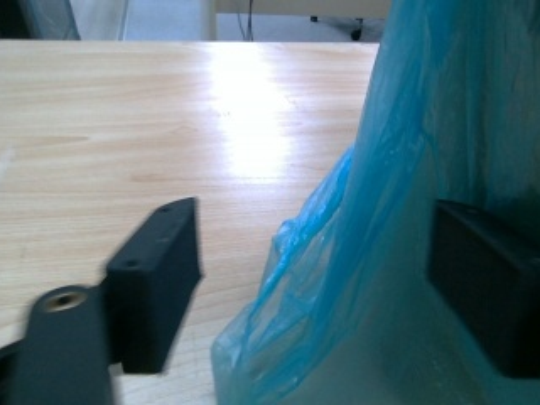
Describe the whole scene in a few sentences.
A pale wood-grain surface fills much of the view, with a bright patch of light reflected on it. A crumpled, see-through blue item takes up the right side, and dark gripper jaws show at the left and right edges. Past the far edge of the surface, part of a floor and a cable can be seen.

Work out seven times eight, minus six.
Fifty

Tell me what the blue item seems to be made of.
It seems to be made of thin, translucent plastic.

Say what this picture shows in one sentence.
A robot gripper's black jaws are on either side of a translucent blue plastic bag, above a pale wood-grain table.

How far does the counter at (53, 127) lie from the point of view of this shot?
approx. 297 mm

